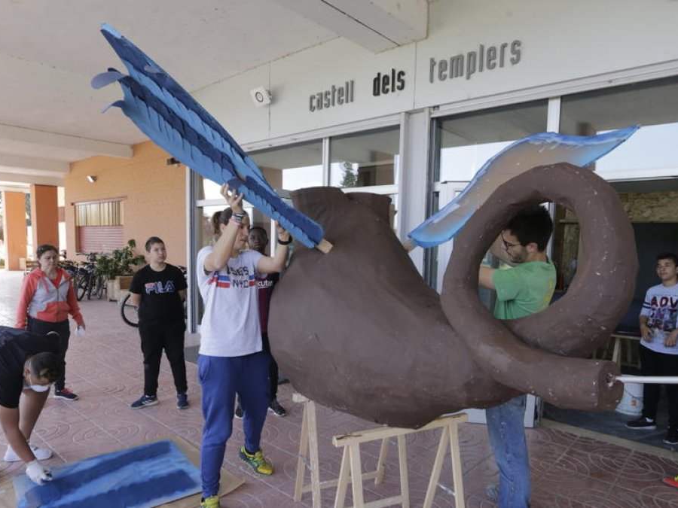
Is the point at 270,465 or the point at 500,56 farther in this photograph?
the point at 500,56

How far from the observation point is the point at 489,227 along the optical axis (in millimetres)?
1144

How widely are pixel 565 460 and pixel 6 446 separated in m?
3.98

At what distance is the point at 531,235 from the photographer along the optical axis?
173 cm

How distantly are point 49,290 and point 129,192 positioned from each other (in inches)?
285

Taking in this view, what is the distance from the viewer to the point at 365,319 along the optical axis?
129cm

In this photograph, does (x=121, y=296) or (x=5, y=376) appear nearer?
(x=5, y=376)

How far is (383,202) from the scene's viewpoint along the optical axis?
1739 millimetres

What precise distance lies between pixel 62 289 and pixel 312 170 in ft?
9.38

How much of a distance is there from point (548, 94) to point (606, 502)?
2764mm

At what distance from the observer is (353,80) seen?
4581 mm

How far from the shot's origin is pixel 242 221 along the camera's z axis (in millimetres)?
1879

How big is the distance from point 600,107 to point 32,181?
17.1m

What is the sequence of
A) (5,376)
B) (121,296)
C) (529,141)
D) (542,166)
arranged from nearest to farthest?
(542,166) → (529,141) → (5,376) → (121,296)

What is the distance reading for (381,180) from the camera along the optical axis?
4675mm

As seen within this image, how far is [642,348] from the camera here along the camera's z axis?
3.66 meters

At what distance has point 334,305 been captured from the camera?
1.37m

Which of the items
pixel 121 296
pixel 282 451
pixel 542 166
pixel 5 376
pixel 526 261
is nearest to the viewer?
pixel 542 166

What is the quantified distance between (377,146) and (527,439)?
3.03m

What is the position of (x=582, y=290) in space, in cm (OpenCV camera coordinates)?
(51, 8, 95)

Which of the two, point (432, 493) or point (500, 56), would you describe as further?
point (500, 56)

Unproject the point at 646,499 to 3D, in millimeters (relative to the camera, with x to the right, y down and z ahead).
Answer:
(1868, 1490, 2742)

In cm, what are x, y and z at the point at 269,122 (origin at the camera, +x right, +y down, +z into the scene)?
(-84, -159, 549)
